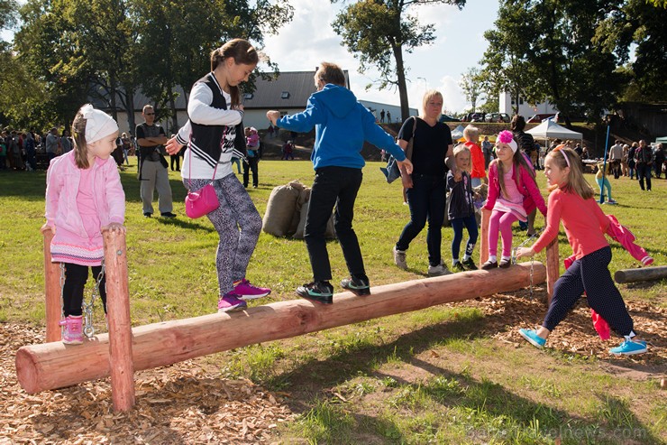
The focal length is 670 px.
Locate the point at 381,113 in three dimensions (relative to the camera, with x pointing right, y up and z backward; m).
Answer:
(4.62, 10.44, -63.72)

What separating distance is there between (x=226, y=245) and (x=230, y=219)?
8.2 inches

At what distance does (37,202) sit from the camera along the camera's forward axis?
16.5 m

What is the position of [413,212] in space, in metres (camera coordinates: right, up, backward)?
(1.00, 0.12, -8.31)

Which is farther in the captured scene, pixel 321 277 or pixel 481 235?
pixel 481 235

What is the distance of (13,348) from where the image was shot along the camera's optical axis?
18.7ft

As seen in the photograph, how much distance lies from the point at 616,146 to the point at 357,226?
23.0m

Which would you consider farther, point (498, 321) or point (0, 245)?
point (0, 245)

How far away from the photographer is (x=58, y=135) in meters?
29.1

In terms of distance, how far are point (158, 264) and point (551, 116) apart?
61.1 meters

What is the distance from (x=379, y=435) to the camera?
4.16 m

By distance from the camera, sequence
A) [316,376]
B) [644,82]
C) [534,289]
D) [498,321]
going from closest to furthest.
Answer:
[316,376] < [498,321] < [534,289] < [644,82]

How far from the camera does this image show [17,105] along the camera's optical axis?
3719 centimetres

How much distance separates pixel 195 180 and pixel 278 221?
6.01 meters

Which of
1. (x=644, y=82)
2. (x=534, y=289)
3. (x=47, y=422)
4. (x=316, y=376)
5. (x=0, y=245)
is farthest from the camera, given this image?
(x=644, y=82)

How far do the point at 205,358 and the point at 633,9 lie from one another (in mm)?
44228

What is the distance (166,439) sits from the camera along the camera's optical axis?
4074mm

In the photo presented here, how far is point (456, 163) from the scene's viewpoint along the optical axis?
896cm

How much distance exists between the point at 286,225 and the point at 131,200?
22.7 ft

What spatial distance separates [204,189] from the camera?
16.9 ft

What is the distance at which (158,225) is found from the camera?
41.0ft

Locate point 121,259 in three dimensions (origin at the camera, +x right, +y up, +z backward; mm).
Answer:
(-1383, -241, -4336)

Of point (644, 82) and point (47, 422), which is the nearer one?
point (47, 422)
